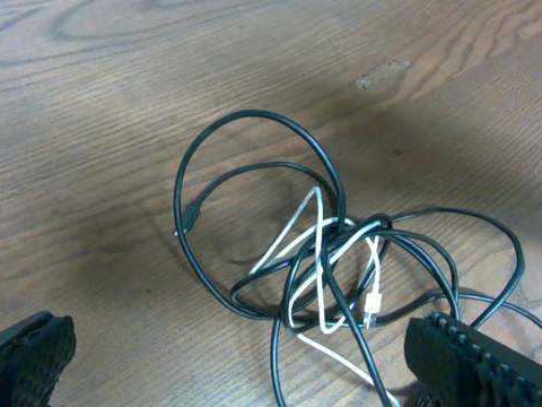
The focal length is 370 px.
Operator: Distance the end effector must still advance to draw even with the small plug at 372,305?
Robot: Roughly 6 inches.
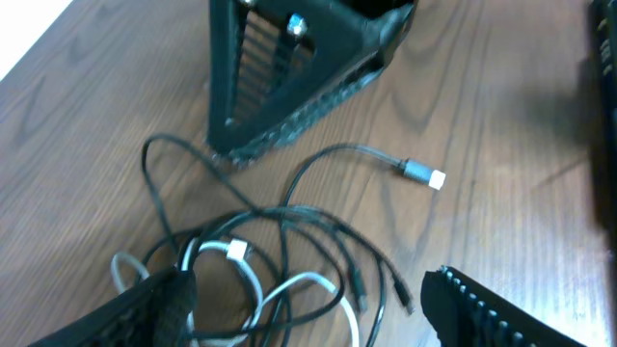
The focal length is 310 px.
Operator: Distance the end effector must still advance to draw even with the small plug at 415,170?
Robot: Roughly 8 inches.
